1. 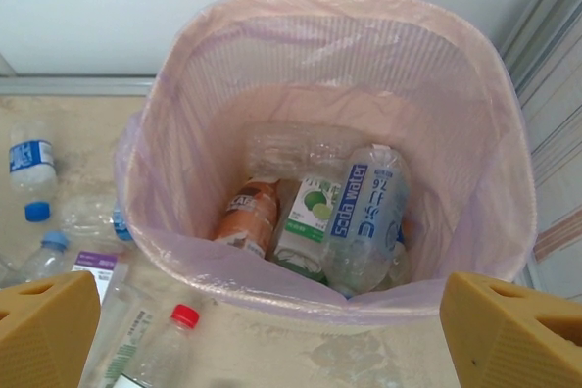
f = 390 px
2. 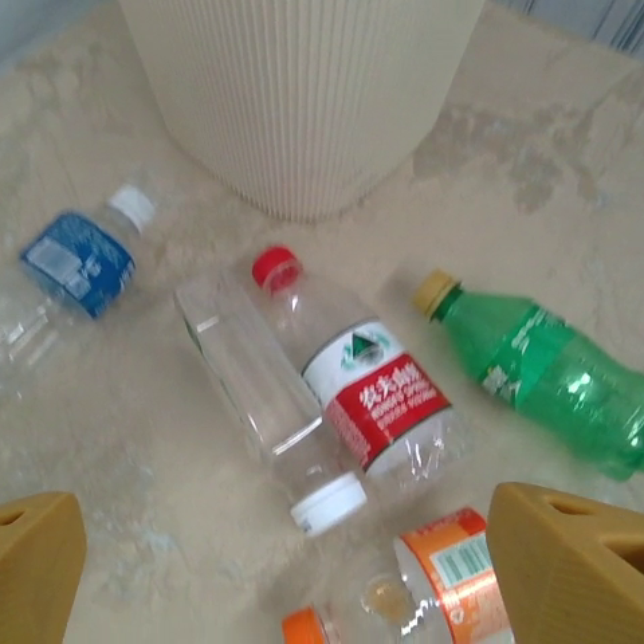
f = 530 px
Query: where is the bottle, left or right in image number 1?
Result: Left
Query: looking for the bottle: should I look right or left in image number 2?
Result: Right
